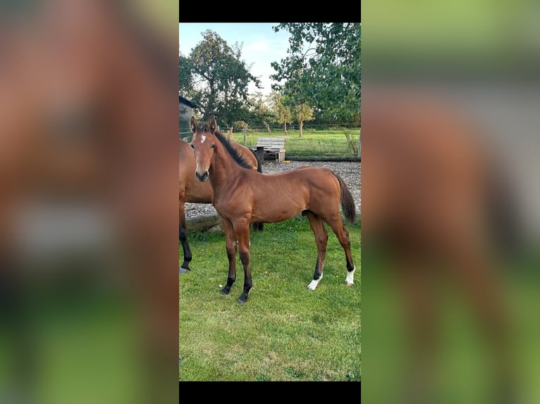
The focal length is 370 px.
> How broad is the brown horse at <269, 201> (centimetres)? Round it.
170 cm
